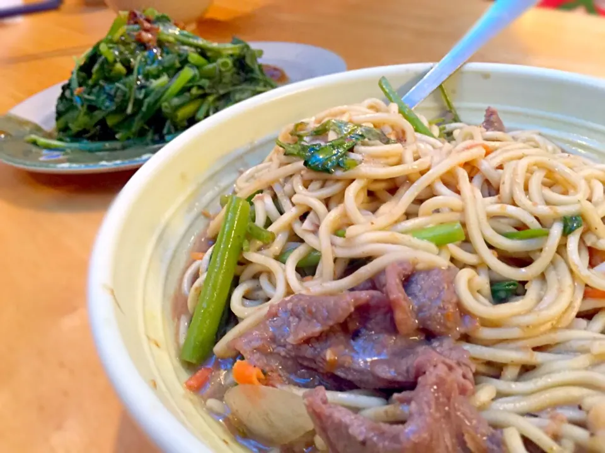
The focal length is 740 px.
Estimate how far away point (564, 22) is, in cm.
48.6
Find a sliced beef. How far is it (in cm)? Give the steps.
Location: (345, 345)
Opposite edges: (236, 340), (468, 358)
Apparent span = √((468 - 236)² + (358 - 340)²) = 233 px
Actual span ≈ 6.9 cm
Distance from the camera = focal length × actual span / apparent span = 740 × 6.9 / 233 = 21.9 cm
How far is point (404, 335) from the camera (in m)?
0.218
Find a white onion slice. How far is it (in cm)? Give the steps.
Location: (269, 413)
Opposite edges: (225, 394), (311, 430)
Apparent span = √((311 - 225)² + (430 - 394)²) = 93 px
Actual span ≈ 2.6 cm
Distance from the camera = focal length × actual span / apparent span = 740 × 2.6 / 93 = 20.7 cm
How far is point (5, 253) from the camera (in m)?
0.316
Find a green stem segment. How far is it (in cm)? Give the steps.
Location: (217, 282)
Opposite edges: (192, 363), (242, 199)
Apparent span = √((242 - 192)² + (363 - 199)²) = 171 px
Actual span ≈ 5.6 cm
Distance from the camera = focal length × actual span / apparent span = 740 × 5.6 / 171 = 24.2 cm
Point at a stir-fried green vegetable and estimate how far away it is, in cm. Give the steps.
Location: (150, 83)
Opposite edges: (28, 139), (260, 53)
Apparent span = √((260 - 28)² + (139 - 53)²) = 247 px
Actual span ≈ 13.3 cm
Distance from the camera = focal length × actual span / apparent span = 740 × 13.3 / 247 = 39.8 cm
